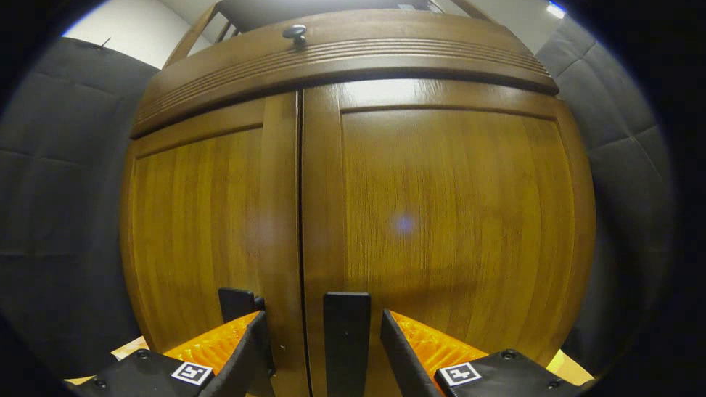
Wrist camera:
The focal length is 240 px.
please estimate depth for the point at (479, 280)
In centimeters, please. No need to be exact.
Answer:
I'd say 15 cm.
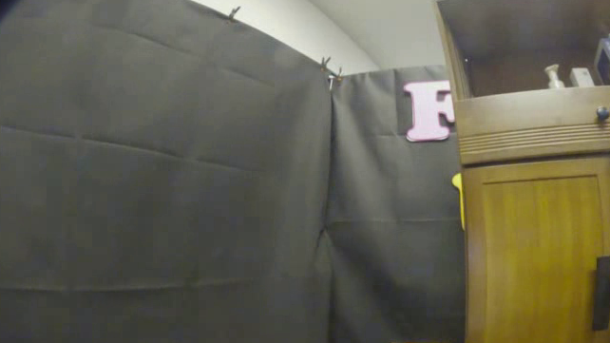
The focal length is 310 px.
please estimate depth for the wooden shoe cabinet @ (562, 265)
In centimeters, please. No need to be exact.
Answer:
I'd say 30 cm.
